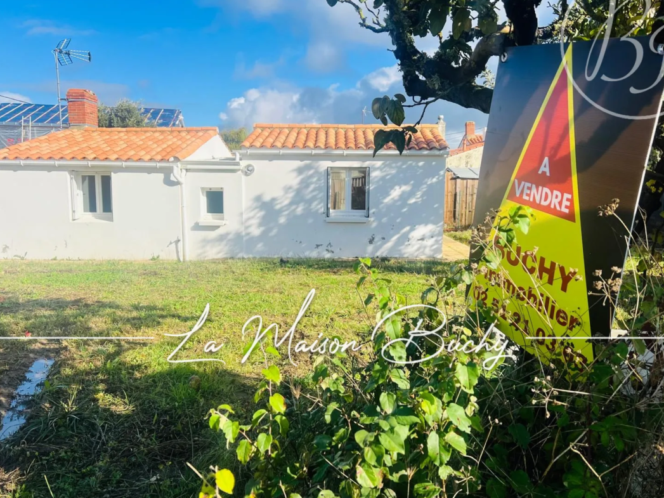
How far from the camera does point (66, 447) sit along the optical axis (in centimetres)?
281

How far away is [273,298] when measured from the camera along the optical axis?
6194 mm

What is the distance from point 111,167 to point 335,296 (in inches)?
244

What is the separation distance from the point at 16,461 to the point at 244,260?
22.9 feet

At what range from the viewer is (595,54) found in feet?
4.64

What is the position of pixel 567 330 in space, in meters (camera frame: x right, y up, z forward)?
(0.77, -0.27, 1.51)

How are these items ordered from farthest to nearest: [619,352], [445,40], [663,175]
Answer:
1. [445,40]
2. [663,175]
3. [619,352]

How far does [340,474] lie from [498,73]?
1.69 m

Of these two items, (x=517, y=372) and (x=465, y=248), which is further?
(x=465, y=248)

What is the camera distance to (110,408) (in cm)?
322

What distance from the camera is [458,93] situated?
2.64m

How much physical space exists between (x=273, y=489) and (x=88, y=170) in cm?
989

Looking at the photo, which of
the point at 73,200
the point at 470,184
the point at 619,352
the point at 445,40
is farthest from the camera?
the point at 470,184

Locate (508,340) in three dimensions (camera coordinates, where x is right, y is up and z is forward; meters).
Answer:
(0.72, -0.38, 1.88)

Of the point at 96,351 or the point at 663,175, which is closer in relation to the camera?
the point at 663,175

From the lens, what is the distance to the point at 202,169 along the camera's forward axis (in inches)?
382

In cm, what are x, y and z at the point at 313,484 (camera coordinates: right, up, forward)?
(-6, -80, 157)

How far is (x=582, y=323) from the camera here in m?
1.45

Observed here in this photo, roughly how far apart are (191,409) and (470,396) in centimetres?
227

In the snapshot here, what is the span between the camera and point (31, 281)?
7368 mm

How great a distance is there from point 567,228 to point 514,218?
0.17m

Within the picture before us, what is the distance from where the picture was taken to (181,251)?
32.1 feet
